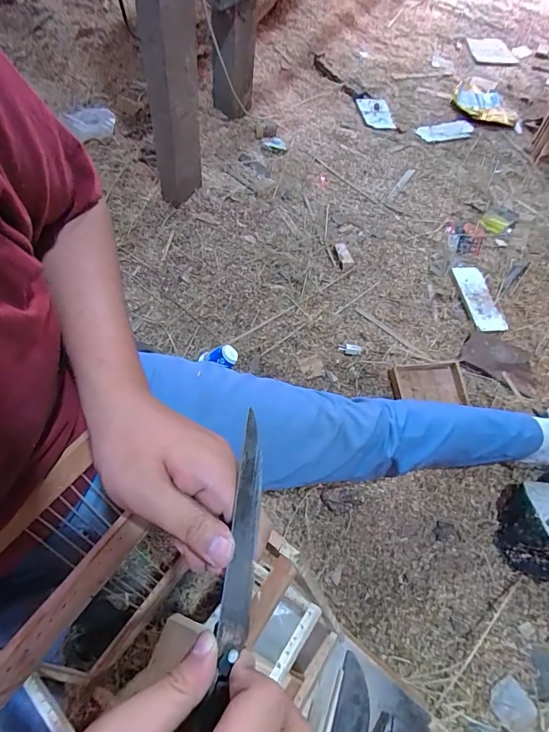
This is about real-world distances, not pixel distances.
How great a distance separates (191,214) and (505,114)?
1451mm

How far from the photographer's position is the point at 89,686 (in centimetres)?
47.9

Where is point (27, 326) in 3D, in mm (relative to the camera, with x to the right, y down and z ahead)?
(-147, -23, 238)

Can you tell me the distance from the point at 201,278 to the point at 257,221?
25.7cm

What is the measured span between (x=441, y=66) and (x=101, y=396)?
2.254m

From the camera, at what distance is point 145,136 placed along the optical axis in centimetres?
118.3

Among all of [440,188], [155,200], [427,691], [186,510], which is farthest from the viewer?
[440,188]

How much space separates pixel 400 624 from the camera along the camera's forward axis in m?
0.714

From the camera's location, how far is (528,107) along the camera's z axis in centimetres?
177.0

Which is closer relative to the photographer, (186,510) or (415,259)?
(186,510)

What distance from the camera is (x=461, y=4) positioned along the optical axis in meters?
2.090

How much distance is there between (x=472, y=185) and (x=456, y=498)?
1105 millimetres

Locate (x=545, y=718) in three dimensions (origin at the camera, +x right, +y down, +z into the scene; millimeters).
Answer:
(424, 552, 629)

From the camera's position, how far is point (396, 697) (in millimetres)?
490

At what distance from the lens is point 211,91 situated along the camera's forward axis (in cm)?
125.9

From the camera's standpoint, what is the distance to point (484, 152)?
4.982ft

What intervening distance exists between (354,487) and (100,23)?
1654 mm

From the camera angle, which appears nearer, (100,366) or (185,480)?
(185,480)

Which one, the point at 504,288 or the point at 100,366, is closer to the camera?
the point at 100,366

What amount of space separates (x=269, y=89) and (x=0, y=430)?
5.006ft

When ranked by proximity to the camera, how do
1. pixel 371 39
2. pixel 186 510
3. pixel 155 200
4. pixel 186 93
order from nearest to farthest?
1. pixel 186 510
2. pixel 186 93
3. pixel 155 200
4. pixel 371 39

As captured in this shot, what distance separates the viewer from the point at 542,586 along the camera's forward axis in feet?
2.412

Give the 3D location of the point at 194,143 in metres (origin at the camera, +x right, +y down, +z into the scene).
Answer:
(-0.204, -0.563, 1.017)
